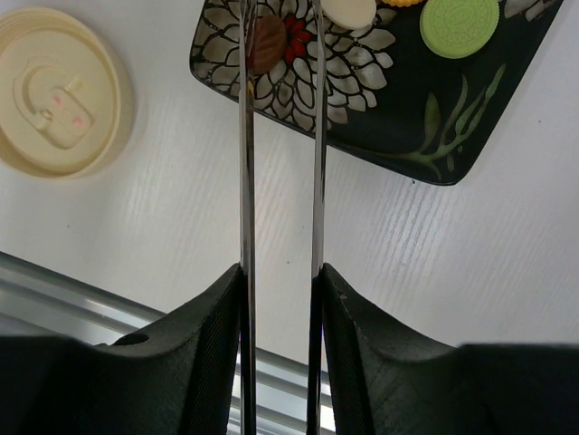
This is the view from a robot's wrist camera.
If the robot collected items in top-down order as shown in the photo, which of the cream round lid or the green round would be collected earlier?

The green round

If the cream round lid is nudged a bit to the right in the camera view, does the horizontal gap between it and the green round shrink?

Yes

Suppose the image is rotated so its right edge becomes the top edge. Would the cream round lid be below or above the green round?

Below

